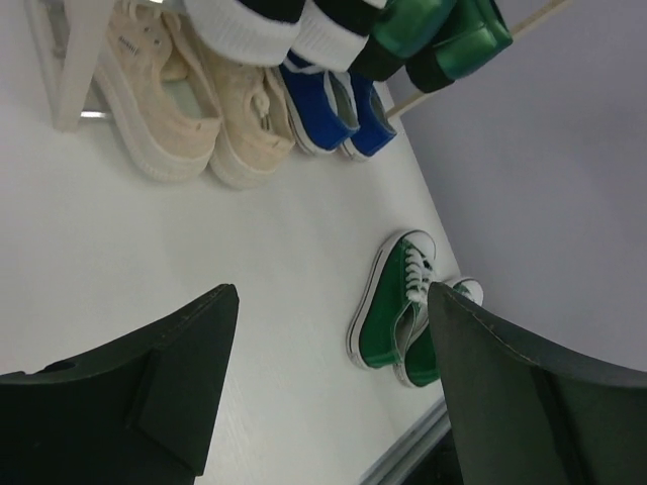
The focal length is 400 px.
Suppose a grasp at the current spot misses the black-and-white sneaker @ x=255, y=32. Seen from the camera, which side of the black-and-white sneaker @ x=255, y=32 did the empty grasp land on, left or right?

right

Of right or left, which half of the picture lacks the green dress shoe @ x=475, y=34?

left

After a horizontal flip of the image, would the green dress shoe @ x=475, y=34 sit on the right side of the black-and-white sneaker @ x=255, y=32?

no

